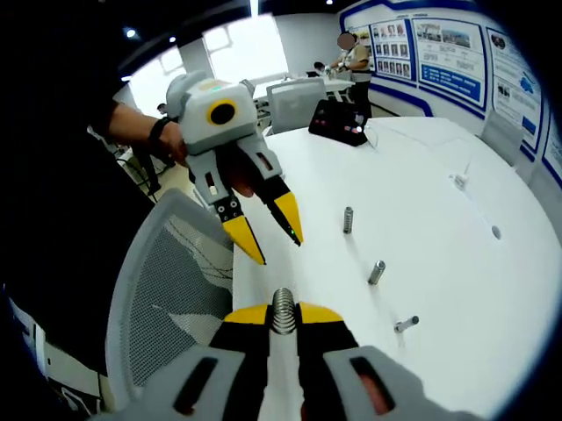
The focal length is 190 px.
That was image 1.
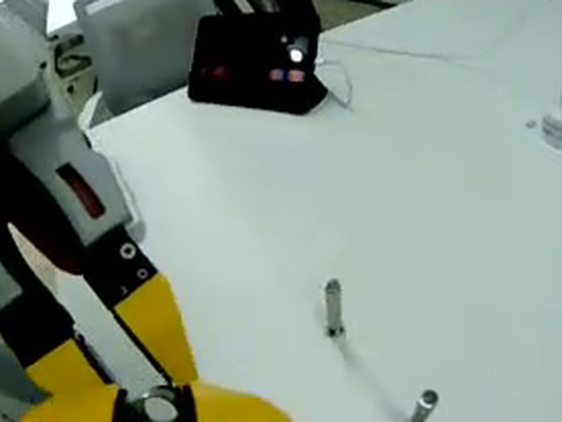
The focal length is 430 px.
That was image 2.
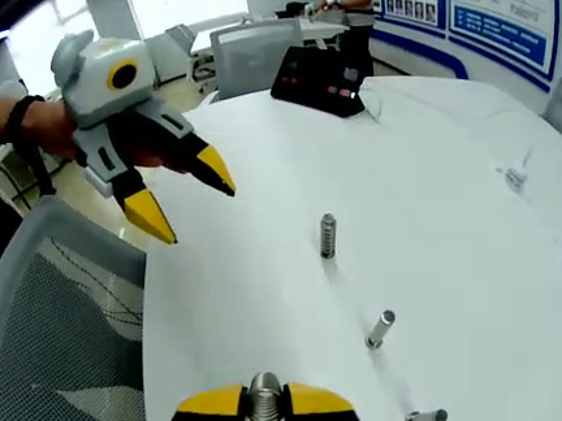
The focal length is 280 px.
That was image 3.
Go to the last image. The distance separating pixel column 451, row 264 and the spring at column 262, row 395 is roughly 26.8 cm.
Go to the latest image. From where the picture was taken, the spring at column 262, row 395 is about 9.3 cm away.
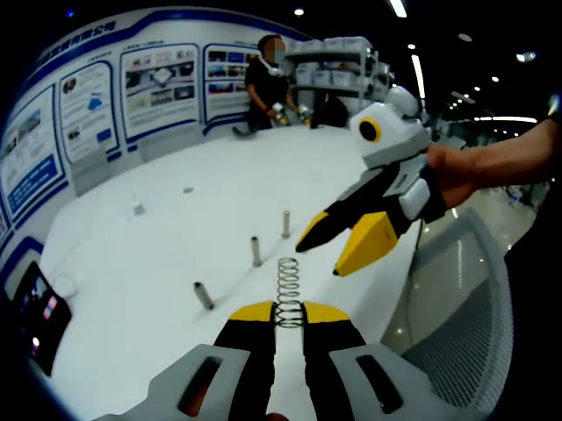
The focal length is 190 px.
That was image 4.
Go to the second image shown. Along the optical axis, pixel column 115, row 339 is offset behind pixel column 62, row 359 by 23.1 cm.
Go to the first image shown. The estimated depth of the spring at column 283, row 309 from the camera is 11.0 cm.
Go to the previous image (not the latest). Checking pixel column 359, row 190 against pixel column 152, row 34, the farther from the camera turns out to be pixel column 152, row 34.
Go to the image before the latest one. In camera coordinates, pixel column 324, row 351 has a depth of 21.9 cm.
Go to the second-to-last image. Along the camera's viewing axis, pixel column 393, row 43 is 280.5 cm out.
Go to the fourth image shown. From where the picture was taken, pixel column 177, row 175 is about 62.0 cm away.
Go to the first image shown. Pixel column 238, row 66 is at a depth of 303.8 cm.
